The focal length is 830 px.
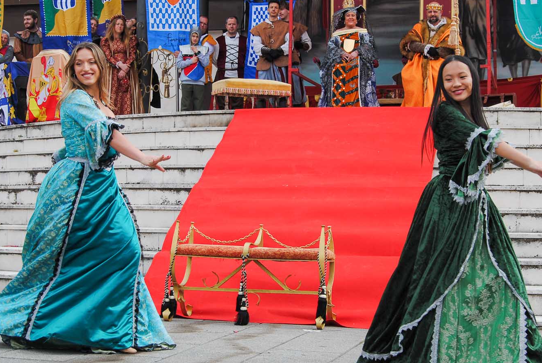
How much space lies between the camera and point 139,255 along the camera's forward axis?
16.6 feet

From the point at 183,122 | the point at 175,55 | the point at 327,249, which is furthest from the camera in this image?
the point at 175,55

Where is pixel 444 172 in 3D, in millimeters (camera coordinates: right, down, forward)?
(934, -51, 4441)

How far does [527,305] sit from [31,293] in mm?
2824

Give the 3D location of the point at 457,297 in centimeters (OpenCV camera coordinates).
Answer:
(94, 58, 416)

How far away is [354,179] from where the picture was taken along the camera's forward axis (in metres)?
8.14

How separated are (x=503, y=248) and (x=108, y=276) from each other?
2288 mm

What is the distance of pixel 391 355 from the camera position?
14.1 feet

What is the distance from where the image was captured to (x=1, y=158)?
409 inches

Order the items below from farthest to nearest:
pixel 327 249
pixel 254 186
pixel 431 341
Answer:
pixel 254 186, pixel 327 249, pixel 431 341

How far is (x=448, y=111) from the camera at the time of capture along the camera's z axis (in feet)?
14.3

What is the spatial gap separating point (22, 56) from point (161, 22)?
2.92 m

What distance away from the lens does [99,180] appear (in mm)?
5002

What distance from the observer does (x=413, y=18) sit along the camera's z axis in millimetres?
16367

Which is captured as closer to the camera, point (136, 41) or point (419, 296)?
point (419, 296)

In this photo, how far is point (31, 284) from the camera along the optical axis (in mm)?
4957

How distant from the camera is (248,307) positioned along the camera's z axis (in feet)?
21.3

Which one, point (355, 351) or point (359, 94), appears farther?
point (359, 94)

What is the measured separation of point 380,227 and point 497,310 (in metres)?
3.14

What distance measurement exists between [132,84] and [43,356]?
8181mm

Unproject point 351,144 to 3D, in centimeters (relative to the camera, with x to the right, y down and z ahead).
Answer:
(87, -40, 893)

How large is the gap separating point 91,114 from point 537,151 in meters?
5.30
